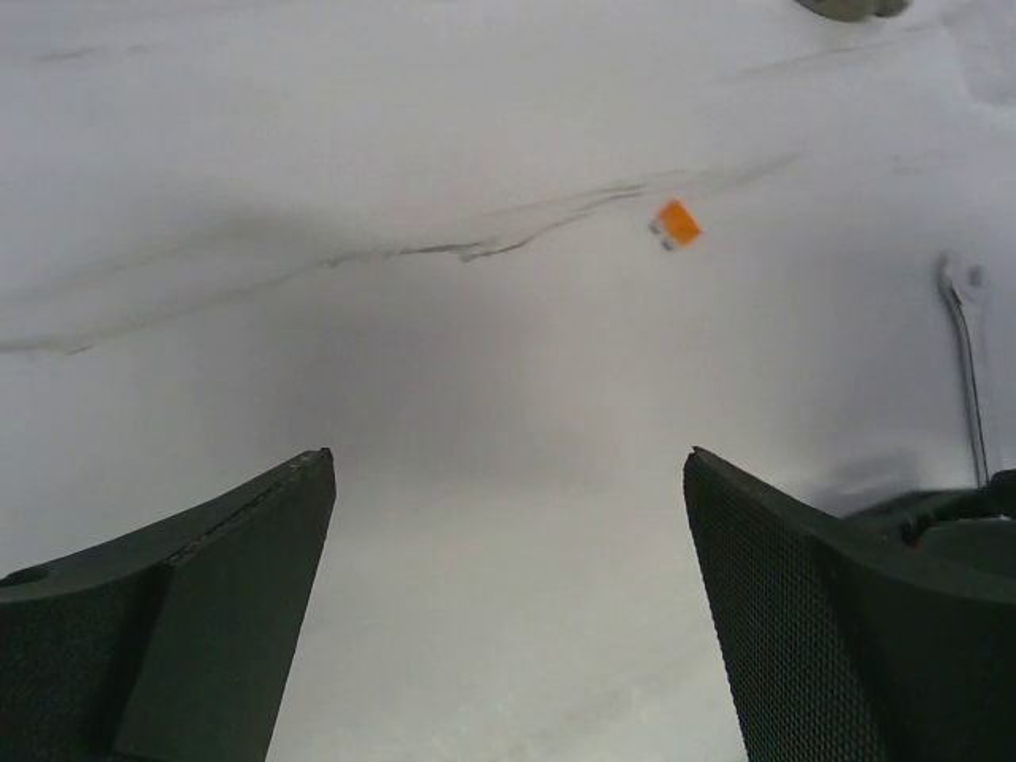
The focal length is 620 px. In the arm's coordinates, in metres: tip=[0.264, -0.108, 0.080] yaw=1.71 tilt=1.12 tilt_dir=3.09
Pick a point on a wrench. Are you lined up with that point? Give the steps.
Wrench: at (961, 278)
Spot straight below the gripper: (411, 474)
Offset right in the image ≈ 0.300 m
Offset up in the image ≈ 0.113 m
Image right, in the arm's axes = (cos(yaw), sin(yaw)) = (cos(1.71), sin(1.71)) = (-0.139, 0.990)
Image up, in the arm's axes = (-sin(yaw), cos(yaw)) = (-0.990, -0.139)
Move = offset right × image right + offset up × image up = 0.300 × (-0.139, 0.990) + 0.113 × (-0.990, -0.139) = (-0.154, 0.281) m
Target = tip + move = (0.264, -0.108) + (-0.154, 0.281) = (0.110, 0.173) m
Distance to move = √((-0.154)² + 0.281²) = 0.320 m
Lined up (within 0.02 m)? 0.320 ≥ 0.02, so no
